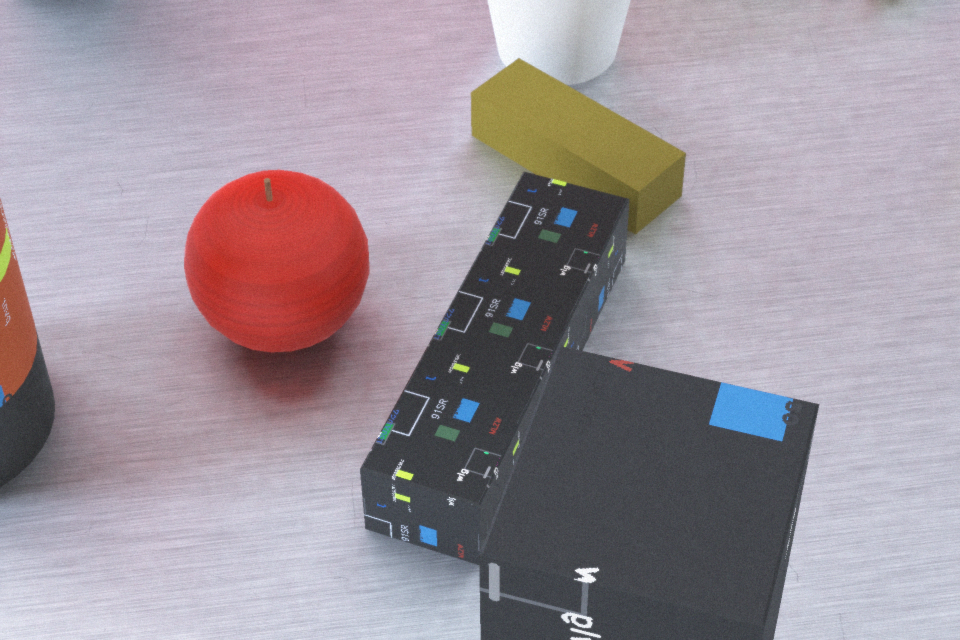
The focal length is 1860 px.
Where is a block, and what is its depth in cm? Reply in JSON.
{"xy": [576, 140], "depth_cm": 81.7}
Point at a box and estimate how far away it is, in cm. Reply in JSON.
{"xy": [492, 365], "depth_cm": 71.2}
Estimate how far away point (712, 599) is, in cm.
43.2
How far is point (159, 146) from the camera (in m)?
0.855
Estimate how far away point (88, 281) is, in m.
0.798
